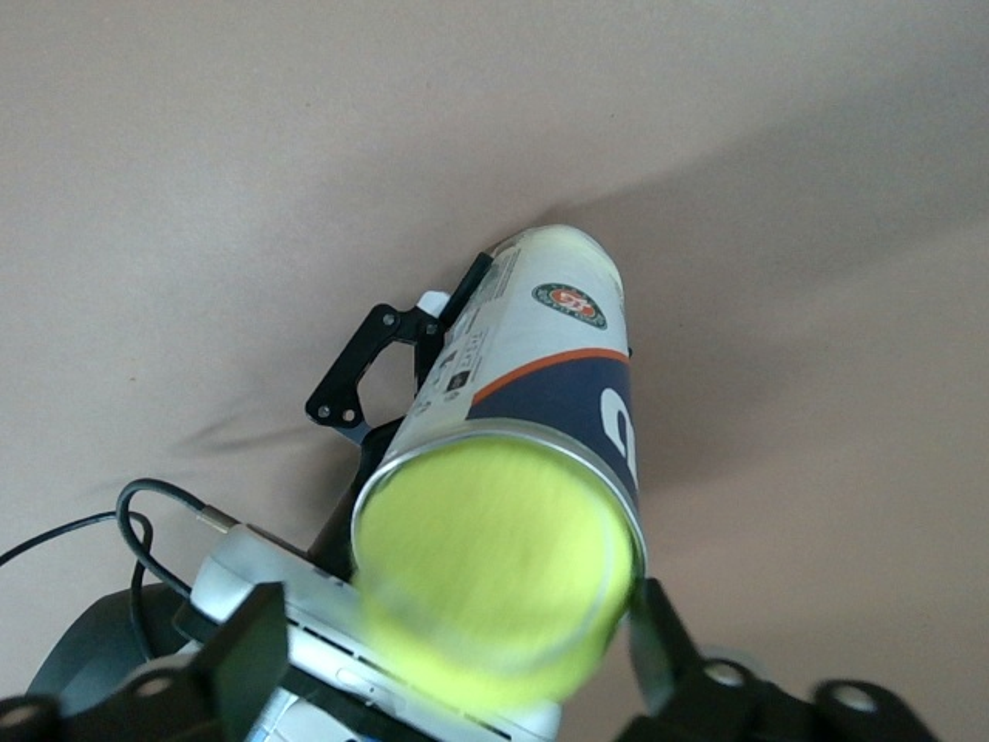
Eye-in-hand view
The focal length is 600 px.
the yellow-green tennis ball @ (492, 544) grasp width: 2.6 inches
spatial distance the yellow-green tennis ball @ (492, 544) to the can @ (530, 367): 2.0 inches
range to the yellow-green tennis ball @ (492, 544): 5.4 inches
